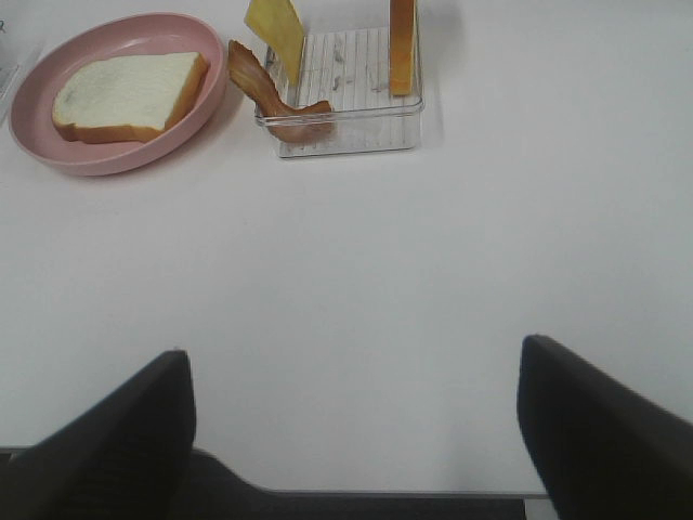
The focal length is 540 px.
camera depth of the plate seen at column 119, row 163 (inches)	18
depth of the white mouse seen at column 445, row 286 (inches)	not found
